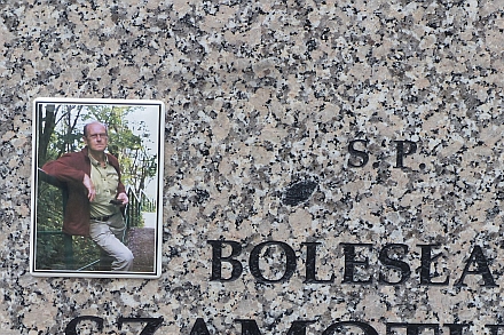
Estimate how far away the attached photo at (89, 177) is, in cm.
375.5
